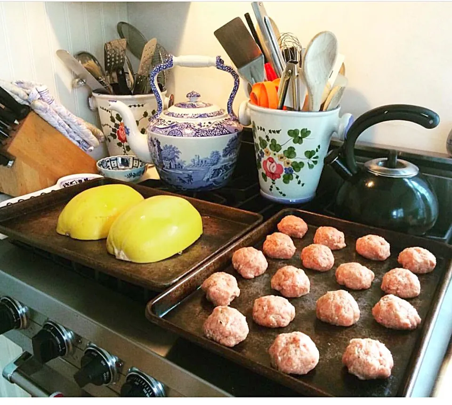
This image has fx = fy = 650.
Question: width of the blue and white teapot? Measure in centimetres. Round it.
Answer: 27

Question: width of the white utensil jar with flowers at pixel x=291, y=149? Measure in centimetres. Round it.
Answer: 17

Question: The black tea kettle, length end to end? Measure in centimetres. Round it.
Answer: 21

